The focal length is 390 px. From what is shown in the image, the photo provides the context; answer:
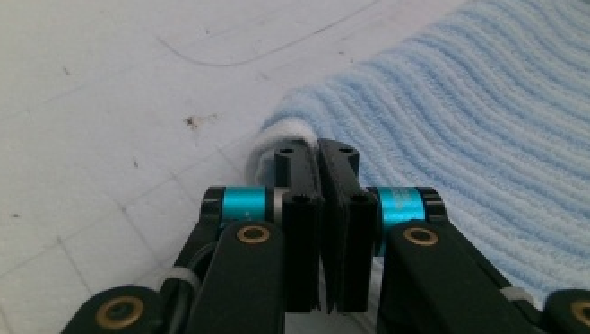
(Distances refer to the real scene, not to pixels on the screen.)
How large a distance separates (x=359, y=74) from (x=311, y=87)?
2.2 centimetres

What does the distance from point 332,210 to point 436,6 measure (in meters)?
0.206

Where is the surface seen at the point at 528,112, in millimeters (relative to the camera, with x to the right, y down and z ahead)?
(103, -24, 176)

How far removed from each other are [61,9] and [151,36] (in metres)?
0.046

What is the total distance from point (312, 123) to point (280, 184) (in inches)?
1.84

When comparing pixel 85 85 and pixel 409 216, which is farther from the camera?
pixel 85 85

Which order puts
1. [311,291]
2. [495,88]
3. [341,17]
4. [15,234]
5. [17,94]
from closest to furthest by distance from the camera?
[311,291] < [15,234] < [17,94] < [495,88] < [341,17]

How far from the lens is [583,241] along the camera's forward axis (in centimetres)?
15.1

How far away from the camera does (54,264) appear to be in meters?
0.109

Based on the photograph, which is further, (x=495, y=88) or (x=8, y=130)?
(x=495, y=88)

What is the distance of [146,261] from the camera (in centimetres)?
11.5

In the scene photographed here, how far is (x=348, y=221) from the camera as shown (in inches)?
3.08

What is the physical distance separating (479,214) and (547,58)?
0.357 ft

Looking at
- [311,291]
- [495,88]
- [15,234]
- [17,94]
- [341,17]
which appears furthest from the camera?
[341,17]

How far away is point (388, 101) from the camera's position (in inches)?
6.26

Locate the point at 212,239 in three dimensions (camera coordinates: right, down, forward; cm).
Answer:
(-1.6, 1.4, 7.7)

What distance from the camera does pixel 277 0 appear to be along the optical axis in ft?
0.695

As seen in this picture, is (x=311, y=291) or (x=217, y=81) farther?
(x=217, y=81)

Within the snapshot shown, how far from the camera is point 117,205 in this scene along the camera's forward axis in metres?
0.124

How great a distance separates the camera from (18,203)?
11.8cm

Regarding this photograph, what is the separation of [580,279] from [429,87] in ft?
0.291

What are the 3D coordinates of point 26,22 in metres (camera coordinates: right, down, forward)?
(-0.121, -0.065, 0.166)

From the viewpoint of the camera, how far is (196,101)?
15.7 centimetres
